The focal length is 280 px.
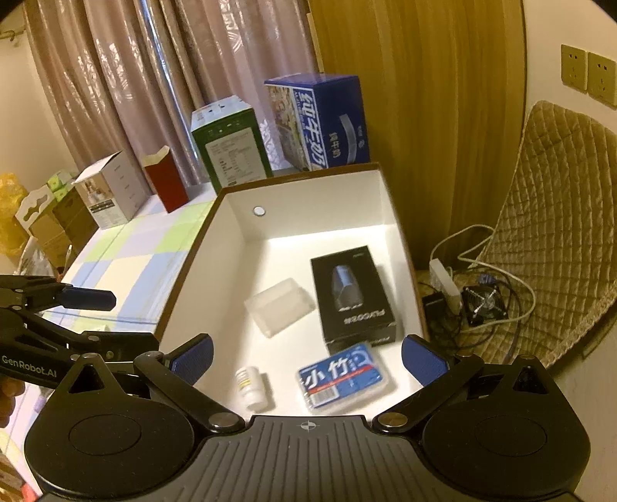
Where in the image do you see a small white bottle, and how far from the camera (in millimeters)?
(253, 388), 289 millimeters

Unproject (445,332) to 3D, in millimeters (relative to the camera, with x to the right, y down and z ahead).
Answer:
(342, 159, 644)

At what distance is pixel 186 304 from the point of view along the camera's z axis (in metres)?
0.305

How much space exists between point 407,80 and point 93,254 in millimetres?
892

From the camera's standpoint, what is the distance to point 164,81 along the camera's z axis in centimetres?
114.8

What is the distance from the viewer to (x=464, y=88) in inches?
19.46

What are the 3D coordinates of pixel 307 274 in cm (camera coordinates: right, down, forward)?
(0.0, 0.9, 42.4)

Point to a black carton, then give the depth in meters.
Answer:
(353, 295), 0.323 meters

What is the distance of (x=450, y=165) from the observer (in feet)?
2.096

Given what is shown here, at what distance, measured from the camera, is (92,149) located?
1483 millimetres

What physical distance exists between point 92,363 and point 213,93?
1535 mm

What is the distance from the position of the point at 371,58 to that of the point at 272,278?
0.492 metres

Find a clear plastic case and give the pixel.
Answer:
(280, 311)

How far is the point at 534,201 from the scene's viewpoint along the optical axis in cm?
47.4

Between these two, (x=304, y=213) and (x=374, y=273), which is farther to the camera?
(x=304, y=213)

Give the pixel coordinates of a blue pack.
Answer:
(343, 379)

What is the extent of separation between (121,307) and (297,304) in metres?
0.351

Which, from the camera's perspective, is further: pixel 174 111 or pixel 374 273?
pixel 174 111

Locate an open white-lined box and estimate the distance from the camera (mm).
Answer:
(309, 201), 438 mm

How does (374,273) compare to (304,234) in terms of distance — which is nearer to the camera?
(374,273)

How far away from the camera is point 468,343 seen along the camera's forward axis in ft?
2.001

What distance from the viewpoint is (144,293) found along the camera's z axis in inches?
18.94
